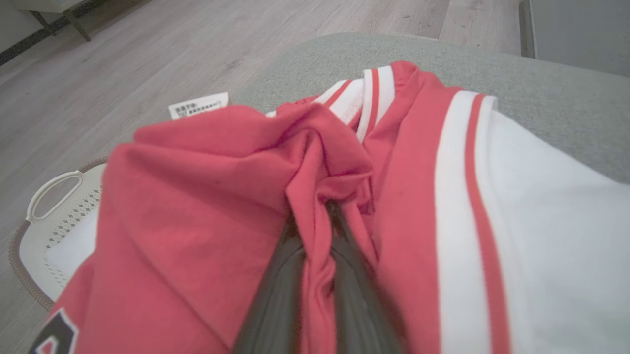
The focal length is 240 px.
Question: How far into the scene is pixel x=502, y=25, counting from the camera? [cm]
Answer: 92.2 cm.

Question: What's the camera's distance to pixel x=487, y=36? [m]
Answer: 0.887 m.

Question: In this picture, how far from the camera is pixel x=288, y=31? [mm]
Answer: 996 mm.

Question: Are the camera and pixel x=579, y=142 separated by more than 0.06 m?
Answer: Yes.

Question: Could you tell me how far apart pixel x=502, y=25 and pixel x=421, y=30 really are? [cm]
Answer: 33.6 cm.

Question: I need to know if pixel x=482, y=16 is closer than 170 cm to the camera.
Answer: Yes.

